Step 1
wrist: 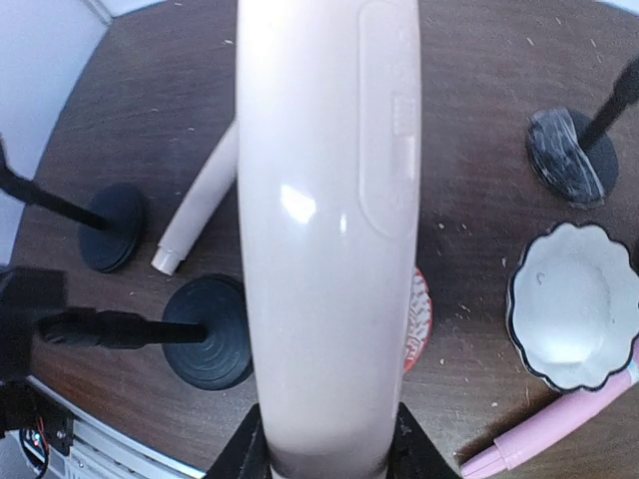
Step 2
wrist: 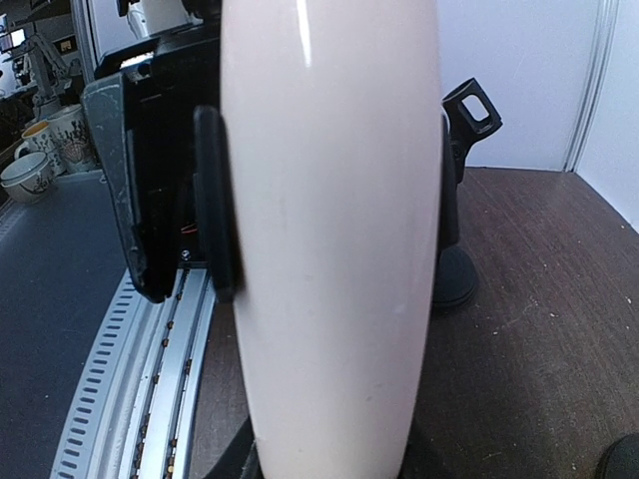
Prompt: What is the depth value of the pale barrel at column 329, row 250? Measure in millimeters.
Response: approximately 48 mm

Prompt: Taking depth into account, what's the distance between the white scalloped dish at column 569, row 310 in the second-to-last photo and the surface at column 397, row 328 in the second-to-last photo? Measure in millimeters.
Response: approximately 275 mm

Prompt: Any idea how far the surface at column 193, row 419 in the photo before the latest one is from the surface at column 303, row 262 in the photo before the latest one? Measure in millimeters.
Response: approximately 317 mm

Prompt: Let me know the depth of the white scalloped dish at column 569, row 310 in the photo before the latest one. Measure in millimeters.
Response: approximately 240 mm

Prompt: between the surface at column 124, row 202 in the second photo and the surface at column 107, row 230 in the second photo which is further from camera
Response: the surface at column 107, row 230 in the second photo

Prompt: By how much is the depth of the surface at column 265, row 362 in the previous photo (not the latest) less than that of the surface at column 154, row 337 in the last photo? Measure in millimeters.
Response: 239 mm

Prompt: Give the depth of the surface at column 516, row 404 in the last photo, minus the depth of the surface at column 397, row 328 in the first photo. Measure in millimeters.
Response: 183 mm

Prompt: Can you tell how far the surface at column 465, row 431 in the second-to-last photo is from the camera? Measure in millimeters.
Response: approximately 240 mm

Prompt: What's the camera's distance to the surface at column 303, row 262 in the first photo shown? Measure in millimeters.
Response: approximately 53 mm

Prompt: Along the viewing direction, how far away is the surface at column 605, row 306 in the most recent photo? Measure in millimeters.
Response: approximately 319 mm

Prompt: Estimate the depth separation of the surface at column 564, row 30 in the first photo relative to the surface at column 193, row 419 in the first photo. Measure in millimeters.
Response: approximately 43 mm

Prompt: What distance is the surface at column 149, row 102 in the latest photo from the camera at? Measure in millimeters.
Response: approximately 105 mm

